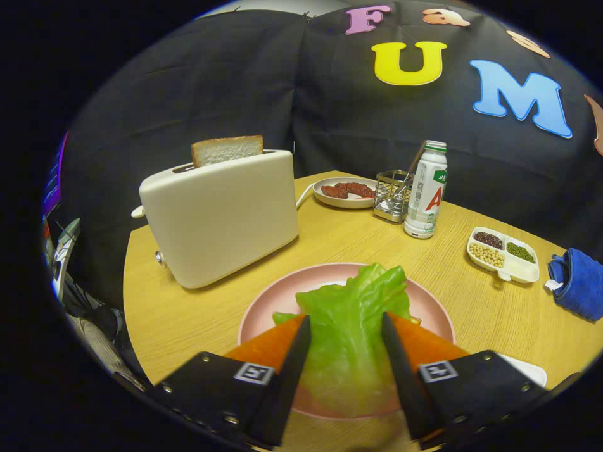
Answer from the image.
Could you estimate how far the spot at (x=242, y=99) is from the camera? A rough figure will do.
82 centimeters
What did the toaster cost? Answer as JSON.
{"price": null, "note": "can't tell from the photo"}
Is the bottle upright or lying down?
Upright.
Estimate the distance that separates the spot at (x=382, y=220) and the white bottle at (x=425, y=192). A rough figure will do.
14 centimeters
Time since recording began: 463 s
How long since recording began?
It has been 463 s since recording began.
Can you tell me which is farther away, the white bottle at (x=425, y=192) or the spot at (x=177, y=290)?
the white bottle at (x=425, y=192)
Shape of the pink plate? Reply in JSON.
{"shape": "round"}
Nearer to camera: the spot at (x=344, y=86), or the spot at (x=432, y=206)?
the spot at (x=432, y=206)
